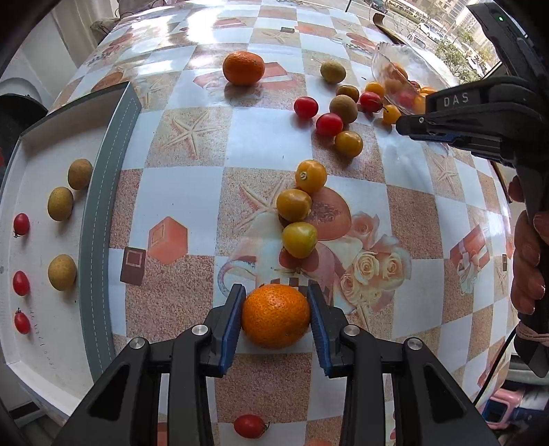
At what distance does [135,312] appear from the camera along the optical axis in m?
0.115

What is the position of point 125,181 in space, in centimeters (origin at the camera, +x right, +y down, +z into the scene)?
(-11.8, -3.5, 13.8)

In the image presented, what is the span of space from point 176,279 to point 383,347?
4.84 inches

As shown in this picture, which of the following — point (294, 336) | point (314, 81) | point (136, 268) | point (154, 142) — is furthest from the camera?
point (314, 81)

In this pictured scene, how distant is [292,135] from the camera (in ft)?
0.535

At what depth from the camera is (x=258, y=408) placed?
107 millimetres

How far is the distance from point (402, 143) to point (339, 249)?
0.138m

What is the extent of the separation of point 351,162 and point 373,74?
0.145 metres

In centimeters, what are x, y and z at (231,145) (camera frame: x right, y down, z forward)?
(-3.3, -6.0, 15.4)

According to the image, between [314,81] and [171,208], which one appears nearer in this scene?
[171,208]

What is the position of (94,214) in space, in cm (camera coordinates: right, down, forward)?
(-11.9, -0.7, 10.4)

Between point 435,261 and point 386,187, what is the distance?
82 mm

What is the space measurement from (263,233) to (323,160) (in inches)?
2.96

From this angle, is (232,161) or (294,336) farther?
(232,161)

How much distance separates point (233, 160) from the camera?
0.495 feet

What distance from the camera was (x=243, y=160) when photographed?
15.2 cm

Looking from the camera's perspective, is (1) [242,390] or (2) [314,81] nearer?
(1) [242,390]

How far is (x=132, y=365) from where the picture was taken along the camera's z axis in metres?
0.048

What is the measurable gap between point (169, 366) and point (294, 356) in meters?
0.089

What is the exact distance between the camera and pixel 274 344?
0.094 meters

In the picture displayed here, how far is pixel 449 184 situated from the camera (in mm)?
178

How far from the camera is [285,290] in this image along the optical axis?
0.103m

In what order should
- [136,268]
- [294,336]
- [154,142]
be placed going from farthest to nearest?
[154,142] > [136,268] > [294,336]
